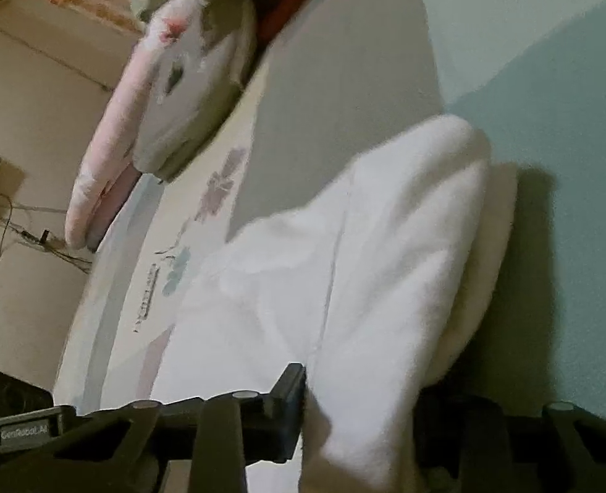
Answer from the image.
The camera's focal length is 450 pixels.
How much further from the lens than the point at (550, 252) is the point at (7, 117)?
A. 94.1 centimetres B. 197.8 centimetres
B
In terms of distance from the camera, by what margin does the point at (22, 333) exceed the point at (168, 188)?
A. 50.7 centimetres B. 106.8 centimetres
B
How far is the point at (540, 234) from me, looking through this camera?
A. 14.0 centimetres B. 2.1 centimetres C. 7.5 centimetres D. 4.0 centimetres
A
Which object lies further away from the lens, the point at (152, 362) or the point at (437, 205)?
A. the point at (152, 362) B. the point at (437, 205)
A
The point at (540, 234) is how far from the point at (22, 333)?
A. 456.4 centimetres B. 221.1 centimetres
B
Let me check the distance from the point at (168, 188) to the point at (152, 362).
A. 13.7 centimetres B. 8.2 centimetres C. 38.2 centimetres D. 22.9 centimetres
C
